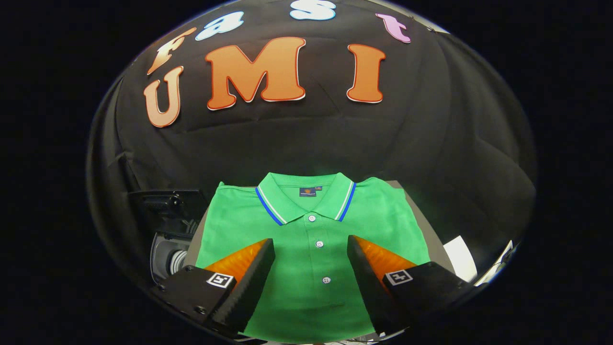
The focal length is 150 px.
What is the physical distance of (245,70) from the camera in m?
0.371

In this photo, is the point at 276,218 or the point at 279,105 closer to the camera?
the point at 276,218

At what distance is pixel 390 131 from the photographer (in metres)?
0.574

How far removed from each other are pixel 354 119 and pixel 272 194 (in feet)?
1.565

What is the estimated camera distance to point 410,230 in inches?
6.25

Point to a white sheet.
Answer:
(460, 256)

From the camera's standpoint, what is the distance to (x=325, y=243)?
0.513 feet

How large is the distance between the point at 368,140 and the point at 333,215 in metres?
0.512

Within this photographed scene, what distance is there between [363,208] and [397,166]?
0.618m

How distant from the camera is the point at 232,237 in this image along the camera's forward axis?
0.156 metres

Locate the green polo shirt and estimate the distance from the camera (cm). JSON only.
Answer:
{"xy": [311, 248], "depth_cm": 15.0}

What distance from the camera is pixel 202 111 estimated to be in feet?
1.430

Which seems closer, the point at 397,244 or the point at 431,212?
the point at 397,244

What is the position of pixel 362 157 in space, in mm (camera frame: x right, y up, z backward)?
(228, 90, -650)

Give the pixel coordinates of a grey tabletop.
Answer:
(433, 248)

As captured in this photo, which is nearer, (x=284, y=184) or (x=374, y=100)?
(x=284, y=184)

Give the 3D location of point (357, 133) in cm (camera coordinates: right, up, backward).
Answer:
(18.4, 19.1, -57.8)

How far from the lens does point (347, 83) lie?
1.460 feet

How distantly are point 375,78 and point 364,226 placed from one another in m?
0.576

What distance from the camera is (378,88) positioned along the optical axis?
45.3 centimetres
